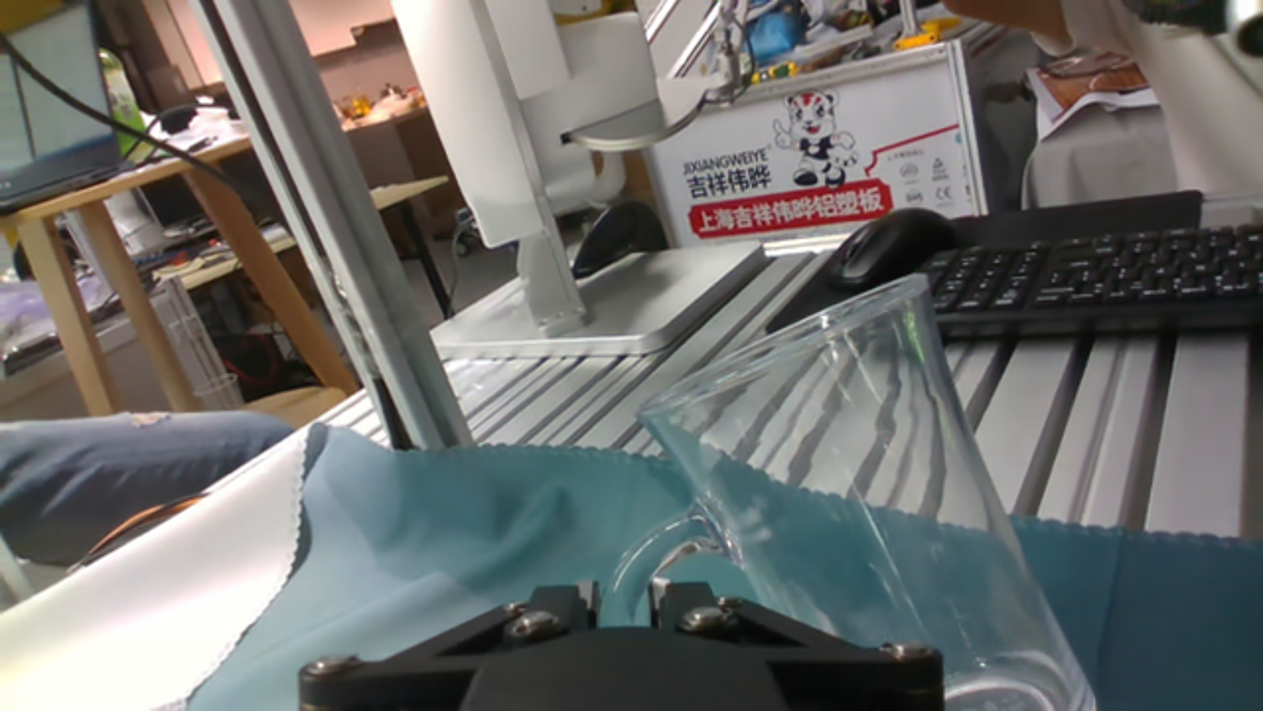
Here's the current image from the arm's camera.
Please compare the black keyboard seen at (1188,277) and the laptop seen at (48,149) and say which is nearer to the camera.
the black keyboard
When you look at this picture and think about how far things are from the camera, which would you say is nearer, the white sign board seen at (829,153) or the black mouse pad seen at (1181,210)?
the black mouse pad
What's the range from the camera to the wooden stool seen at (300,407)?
156.8 centimetres
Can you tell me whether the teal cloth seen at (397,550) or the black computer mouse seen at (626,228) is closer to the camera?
the teal cloth
